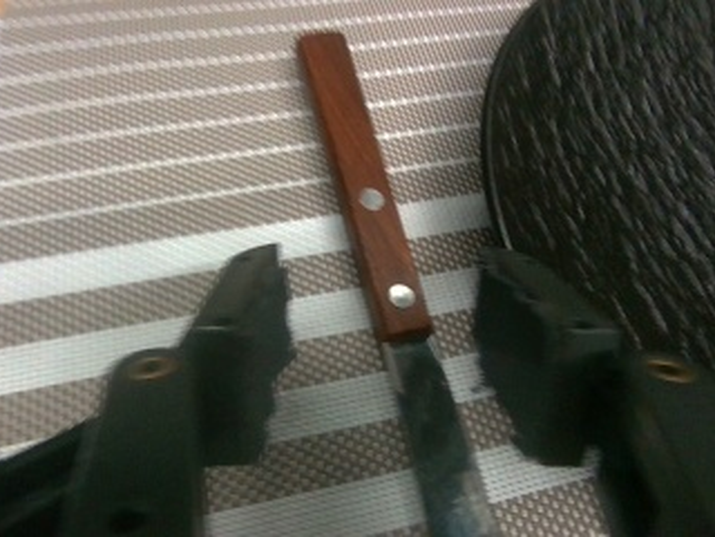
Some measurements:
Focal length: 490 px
From where the picture was taken, the striped mat at (139, 168) is about 13.5 cm away.
From where the picture was taken, the surface at (179, 153) is about 13.8 cm away.
From where the picture was taken, the plate at (666, 168) is about 14.3 cm away.
From where the picture was taken, the surface at (61, 198) is about 12.8 cm away.
